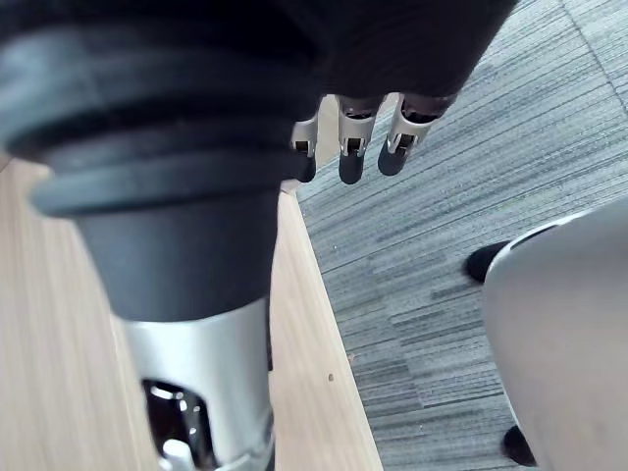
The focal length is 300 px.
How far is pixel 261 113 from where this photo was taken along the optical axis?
53 millimetres

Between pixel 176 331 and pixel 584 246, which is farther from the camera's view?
pixel 584 246

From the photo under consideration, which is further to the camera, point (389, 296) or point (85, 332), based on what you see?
point (389, 296)

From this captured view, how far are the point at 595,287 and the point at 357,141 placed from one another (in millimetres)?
137

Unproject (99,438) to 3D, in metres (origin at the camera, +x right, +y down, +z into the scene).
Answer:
(-0.206, 0.191, 0.292)

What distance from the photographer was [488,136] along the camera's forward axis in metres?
0.552

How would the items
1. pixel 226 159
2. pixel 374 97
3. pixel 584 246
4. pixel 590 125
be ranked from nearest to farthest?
pixel 226 159
pixel 374 97
pixel 584 246
pixel 590 125

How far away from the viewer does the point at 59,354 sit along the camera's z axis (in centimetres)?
33.1

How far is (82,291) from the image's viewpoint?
0.319 meters

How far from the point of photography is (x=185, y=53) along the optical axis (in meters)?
0.045

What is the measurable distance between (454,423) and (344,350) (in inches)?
9.34

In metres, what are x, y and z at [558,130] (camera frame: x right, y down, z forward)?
(0.438, -0.203, 0.502)

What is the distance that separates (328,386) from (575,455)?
48.1 cm

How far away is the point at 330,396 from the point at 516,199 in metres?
0.507

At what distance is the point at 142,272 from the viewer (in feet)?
0.180

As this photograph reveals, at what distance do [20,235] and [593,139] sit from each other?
2.877ft

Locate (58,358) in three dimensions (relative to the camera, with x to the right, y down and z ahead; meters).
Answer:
(-0.280, 0.126, 0.331)

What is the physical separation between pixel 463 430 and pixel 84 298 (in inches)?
24.95

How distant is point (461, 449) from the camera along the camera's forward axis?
1.747 ft

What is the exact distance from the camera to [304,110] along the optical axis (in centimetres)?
6.0

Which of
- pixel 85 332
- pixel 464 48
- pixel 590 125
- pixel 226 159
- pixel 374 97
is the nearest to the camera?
pixel 226 159

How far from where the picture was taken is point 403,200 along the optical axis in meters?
0.616
